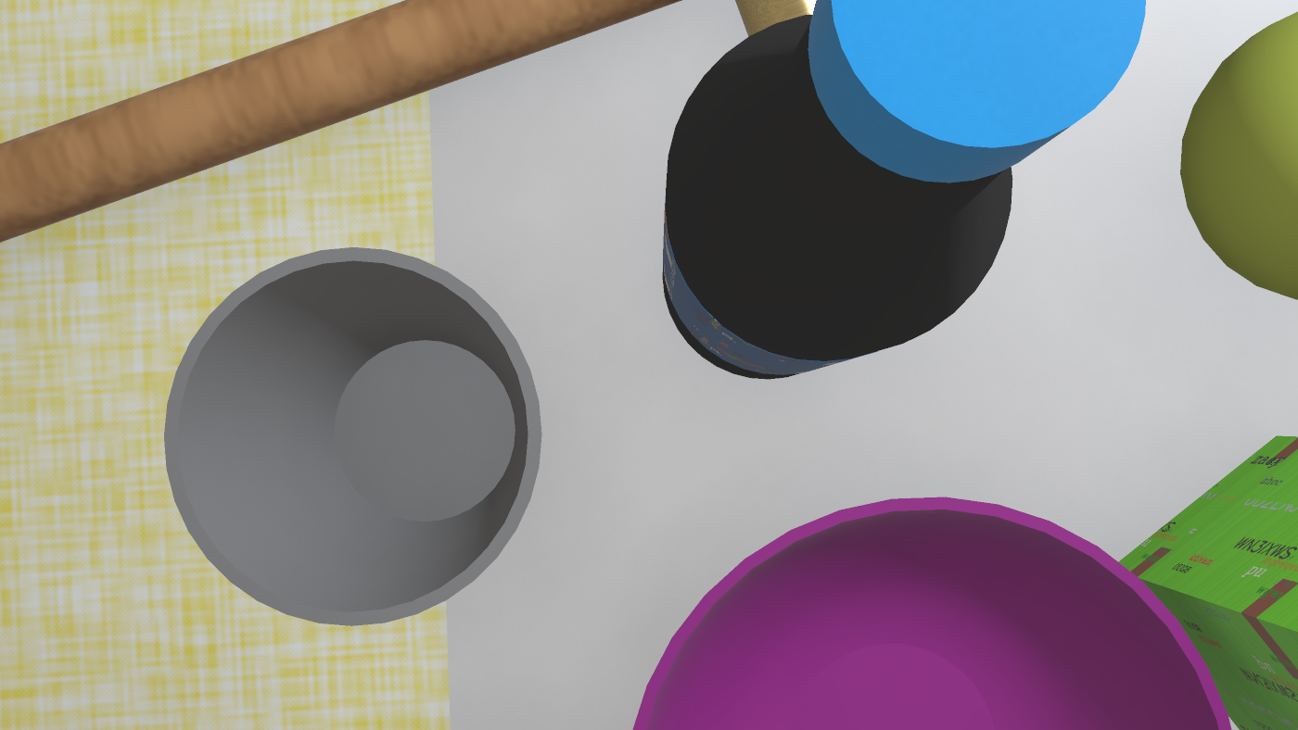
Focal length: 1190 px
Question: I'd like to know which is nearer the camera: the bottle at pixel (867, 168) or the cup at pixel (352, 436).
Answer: bottle

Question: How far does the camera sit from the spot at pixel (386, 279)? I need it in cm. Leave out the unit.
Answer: 27.4

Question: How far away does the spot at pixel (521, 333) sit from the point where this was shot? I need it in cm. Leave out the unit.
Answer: 34.4

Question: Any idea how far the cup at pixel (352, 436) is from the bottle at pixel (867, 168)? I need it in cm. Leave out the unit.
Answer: 23.5

